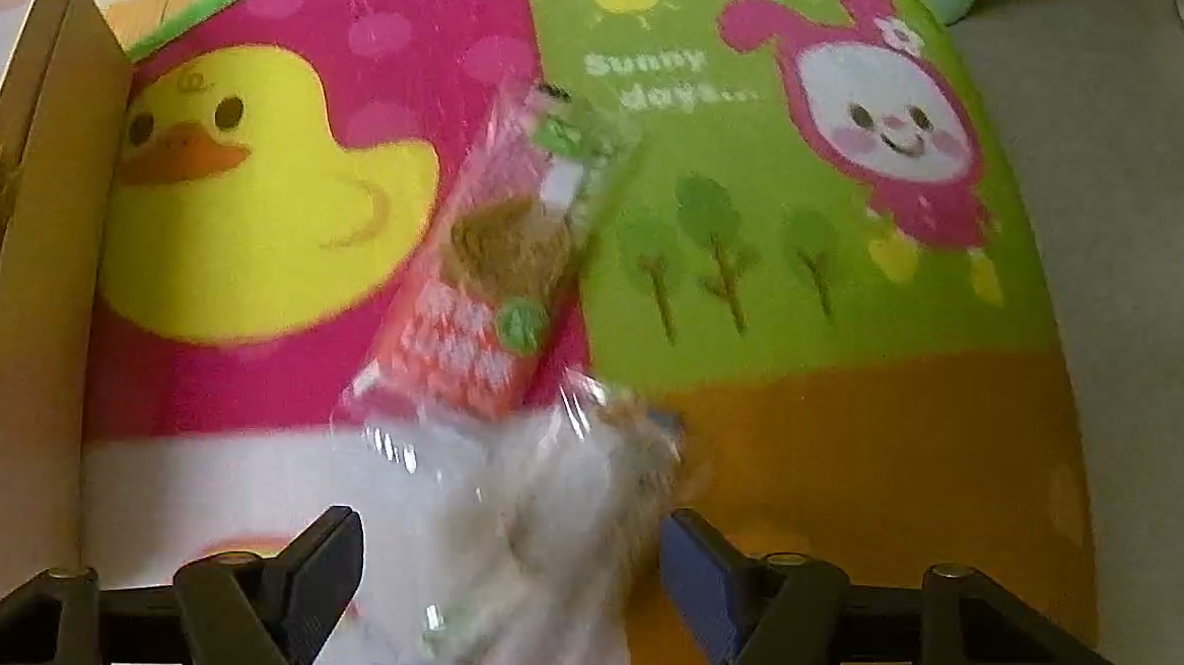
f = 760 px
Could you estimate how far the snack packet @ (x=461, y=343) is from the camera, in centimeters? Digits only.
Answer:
19.7
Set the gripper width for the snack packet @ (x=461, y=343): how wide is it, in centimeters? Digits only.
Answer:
4.1
